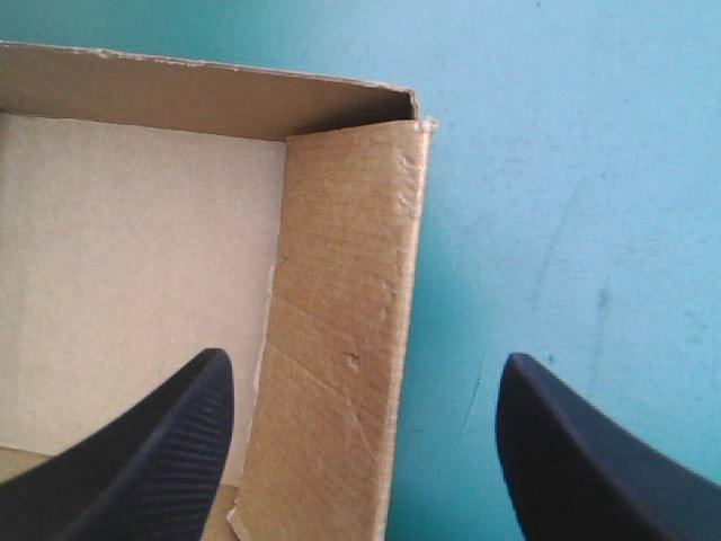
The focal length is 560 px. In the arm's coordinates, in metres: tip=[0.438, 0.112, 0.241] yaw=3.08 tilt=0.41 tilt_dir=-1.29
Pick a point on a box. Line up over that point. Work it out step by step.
Box: at (194, 205)
Going straight down, the gripper lands at: (383, 356)
Error right in the picture ~ -0.106 m
Error up in the picture ~ 0.054 m
Picture right, in the arm's axes = (cos(yaw), sin(yaw)) = (cos(3.08), sin(3.08)) = (-0.998, 0.062)
Picture up, in the arm's axes = (-sin(yaw), cos(yaw)) = (-0.062, -0.998)
Move = error right * picture right + error up * picture up = -0.106 * (-0.998, 0.062) + 0.054 * (-0.062, -0.998) = (0.102, -0.060) m
New position = tip + move = (0.438, 0.112) + (0.102, -0.060) = (0.540, 0.052) m
Distance to move = sqrt(0.102**2 + (-0.060)**2) = 0.118 m
Lined up before the move (within 0.02 m)? 0.118 >= 0.02, so no
